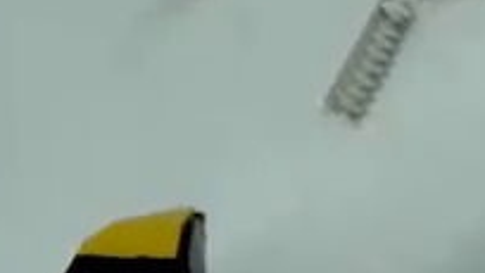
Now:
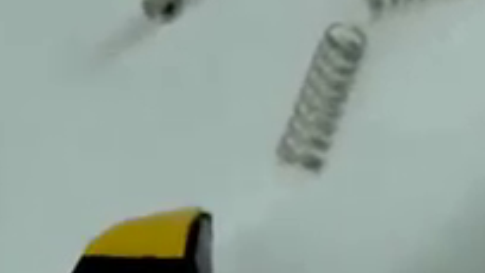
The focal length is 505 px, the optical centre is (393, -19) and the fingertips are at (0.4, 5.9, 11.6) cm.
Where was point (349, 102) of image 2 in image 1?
[394, 68]
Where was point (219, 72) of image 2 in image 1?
[278, 29]
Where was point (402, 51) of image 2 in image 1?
[445, 32]
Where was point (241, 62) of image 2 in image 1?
[299, 23]
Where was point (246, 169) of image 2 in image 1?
[294, 116]
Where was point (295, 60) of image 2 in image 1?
[348, 26]
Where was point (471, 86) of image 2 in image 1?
out of view
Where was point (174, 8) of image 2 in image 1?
out of view
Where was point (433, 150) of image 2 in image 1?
[464, 120]
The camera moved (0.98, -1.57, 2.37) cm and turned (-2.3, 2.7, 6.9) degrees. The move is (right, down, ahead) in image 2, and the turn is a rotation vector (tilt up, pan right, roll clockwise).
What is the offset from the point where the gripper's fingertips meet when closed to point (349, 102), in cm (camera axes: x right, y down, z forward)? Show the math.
Same point in image 1: (394, 68)
Lens distortion: small
With the camera's turn undone = (394, 68) rotated by (2.3, -2.7, -6.9) degrees = (379, 48)
Shift in y = 48 − 102 = -54 px
Pixels from centre = 48 − (-19) = 67 px
Depth = (focal length × move down − pixels from centre × move ahead) / shift = (505 × (-1.57) − 67 × 2.37) / (-54) = (-792.85 − 158.79) / (-54) = -951.64 / (-54) = 17.6 cm
Right of the camera = (x − centre x) × depth / focal length = (349 − 393) × 17.6 / 505 = -1.5 cm
Down from the camera = (y − centre y) × depth / focal length = (102 − (-19)) × 17.6 / 505 = 4.2 cm
From the fingertips = (right, down, depth) − fingertips = (-1.5, 4.2, 17.6) − (0.4, 5.9, 11.6) = (-1.9, -1.7, 6.0) cm
Between the fingers? no
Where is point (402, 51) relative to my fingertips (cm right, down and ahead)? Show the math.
Same point in image 1: (445, 32)
Lens distortion: small
With the camera's turn undone = (445, 32) rotated by (2.3, -2.7, -6.9) degrees = (425, 6)
Shift in y = 6 − 51 = -45 px
Pixels from centre = 6 − (-19) = 25 px
Depth = (focal length × move down − pixels from centre × move ahead) / shift = (505 × (-1.57) − 25 × 2.37) / (-45) = (-792.85 − 59.25) / (-45) = -852.1 / (-45) = 18.9 cm
Right of the camera = (x − centre x) × depth / focal length = (402 − 393) × 18.9 / 505 = 0.3 cm
Down from the camera = (y − centre y) × depth / focal length = (51 − (-19)) × 18.9 / 505 = 2.6 cm
From the fingertips = (right, down, depth) − fingertips = (0.3, 2.6, 18.9) − (0.4, 5.9, 11.6) = (-0.1, -3.3, 7.3) cm
Between the fingers? no
